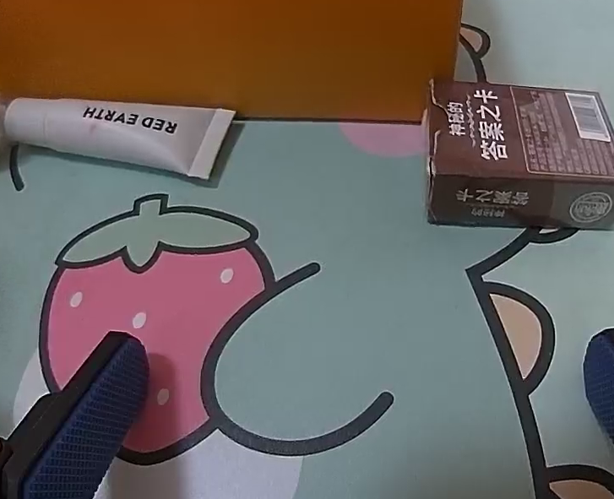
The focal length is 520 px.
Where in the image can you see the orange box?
[197, 27]

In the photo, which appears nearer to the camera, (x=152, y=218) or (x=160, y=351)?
(x=160, y=351)

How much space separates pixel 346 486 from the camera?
0.337 feet

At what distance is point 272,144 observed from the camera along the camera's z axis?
0.164m

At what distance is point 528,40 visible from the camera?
0.190 metres

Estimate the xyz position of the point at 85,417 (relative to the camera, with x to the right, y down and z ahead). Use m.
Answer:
(-0.042, 0.033, 0.089)

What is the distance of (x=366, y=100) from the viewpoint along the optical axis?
6.18 inches

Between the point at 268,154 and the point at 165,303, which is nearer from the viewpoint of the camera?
the point at 165,303

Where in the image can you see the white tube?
(122, 138)

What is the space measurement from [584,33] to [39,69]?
0.220 m

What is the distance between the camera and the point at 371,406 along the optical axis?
11.3cm

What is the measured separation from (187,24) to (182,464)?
0.117 meters

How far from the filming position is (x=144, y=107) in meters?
0.162

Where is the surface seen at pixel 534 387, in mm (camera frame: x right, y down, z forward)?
(51, 33, 110)

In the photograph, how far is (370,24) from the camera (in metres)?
0.133

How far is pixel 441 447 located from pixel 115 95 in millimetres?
146

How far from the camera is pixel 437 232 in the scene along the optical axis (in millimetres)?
138

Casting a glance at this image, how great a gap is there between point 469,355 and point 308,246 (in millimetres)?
51
